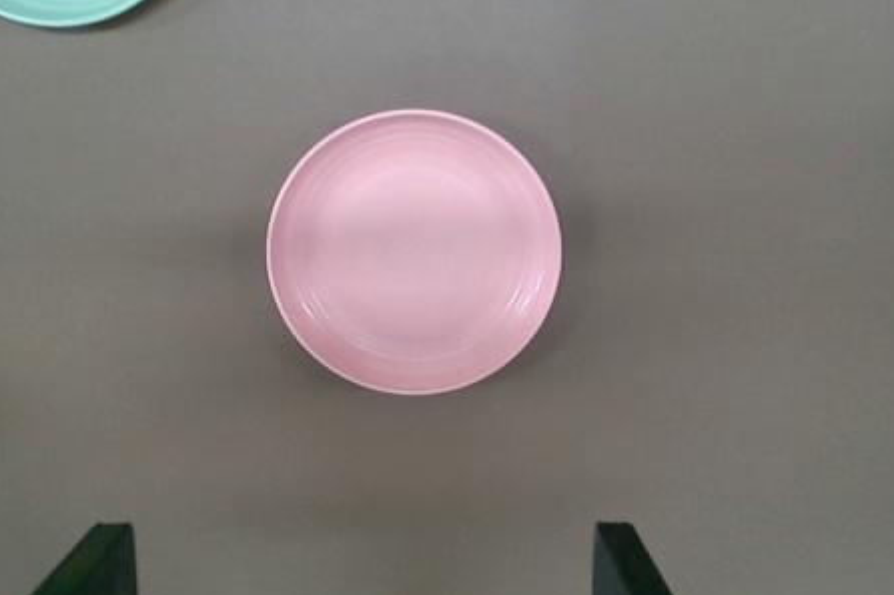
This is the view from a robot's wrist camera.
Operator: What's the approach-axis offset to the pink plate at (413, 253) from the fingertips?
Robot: Around 38.6 cm
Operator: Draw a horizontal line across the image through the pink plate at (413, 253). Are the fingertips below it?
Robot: Yes
